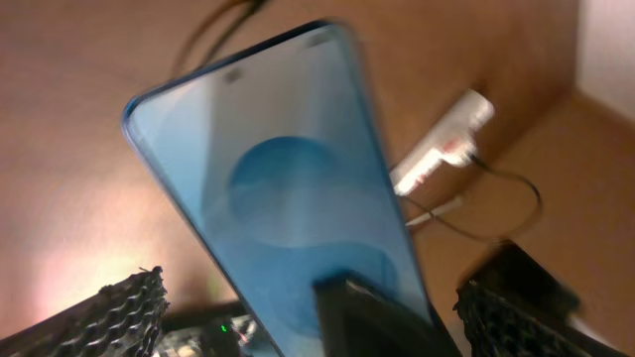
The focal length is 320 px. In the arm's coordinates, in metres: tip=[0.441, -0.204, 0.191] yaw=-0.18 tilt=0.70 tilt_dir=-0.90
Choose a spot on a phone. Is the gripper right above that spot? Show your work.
Phone: pixel (252, 137)
Spot straight below the gripper: (261, 206)
Gap right in the picture ≈ 0.005 m, ignoring height (the point only appears left of the landing spot because of the viewpoint)
Gap up in the picture ≈ 0.022 m
Picture right, in the arm's axes = (cos(yaw), sin(yaw)) = (cos(-0.18), sin(-0.18)) = (0.984, -0.179)
Picture up, in the arm's axes = (-sin(yaw), cos(yaw)) = (0.179, 0.984)
Move = gap right × picture right + gap up × picture up = 0.005 × (0.984, -0.179) + 0.022 × (0.179, 0.984) = (0.009, 0.021) m
New position = tip + move = (0.441, -0.204) + (0.009, 0.021) = (0.450, -0.183) m
Distance to move = √(0.009² + 0.021²) = 0.023 m
Lined up (within 0.02 m)? 0.023 ≥ 0.02, so no
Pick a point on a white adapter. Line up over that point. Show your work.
White adapter: pixel (446, 145)
Spot straight below the gripper: (261, 206)
Gap right in the picture ≈ 0.337 m
Gap up in the picture ≈ -0.252 m, ignoring height (the point only appears above the landing spot because of the viewpoint)
Picture right, in the arm's axes = (cos(yaw), sin(yaw)) = (cos(-0.18), sin(-0.18)) = (0.984, -0.179)
Picture up, in the arm's axes = (-sin(yaw), cos(yaw)) = (0.179, 0.984)
Move = gap right × picture right + gap up × picture up = 0.337 × (0.984, -0.179) + (-0.252) × (0.179, 0.984) = (0.287, -0.308) m
New position = tip + move = (0.441, -0.204) + (0.287, -0.308) = (0.728, -0.512) m
Distance to move = √(0.287² + (-0.308)²) = 0.421 m
Already lined up (within 0.02 m)? 0.421 ≥ 0.02, so no
